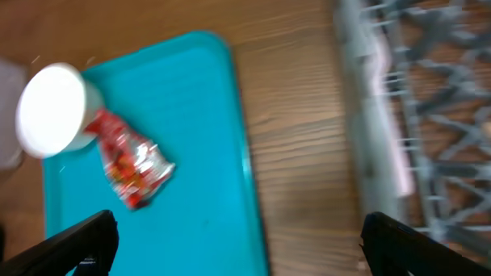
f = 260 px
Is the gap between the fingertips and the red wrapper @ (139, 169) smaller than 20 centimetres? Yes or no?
No
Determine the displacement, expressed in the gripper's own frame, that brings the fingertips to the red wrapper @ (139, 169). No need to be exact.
12 centimetres left, 10 centimetres down and 19 centimetres forward
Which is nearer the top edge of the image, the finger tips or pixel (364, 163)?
Pixel (364, 163)
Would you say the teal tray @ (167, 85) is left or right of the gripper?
Left
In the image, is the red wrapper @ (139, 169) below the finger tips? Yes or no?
No
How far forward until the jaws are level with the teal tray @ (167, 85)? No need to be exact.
~26 centimetres
